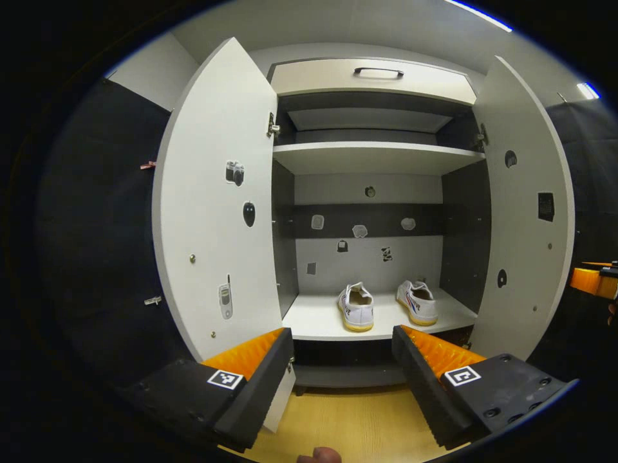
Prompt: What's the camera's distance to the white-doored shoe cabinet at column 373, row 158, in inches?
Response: 17.7in.

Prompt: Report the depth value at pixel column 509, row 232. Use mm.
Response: 247mm.

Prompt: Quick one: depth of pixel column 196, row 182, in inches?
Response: 6.9in.

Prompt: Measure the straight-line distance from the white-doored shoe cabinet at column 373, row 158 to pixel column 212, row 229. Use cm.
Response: 40.4cm.

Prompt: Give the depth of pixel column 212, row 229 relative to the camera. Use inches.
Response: 8.1in.

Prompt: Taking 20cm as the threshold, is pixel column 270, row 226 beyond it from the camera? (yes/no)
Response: Yes.

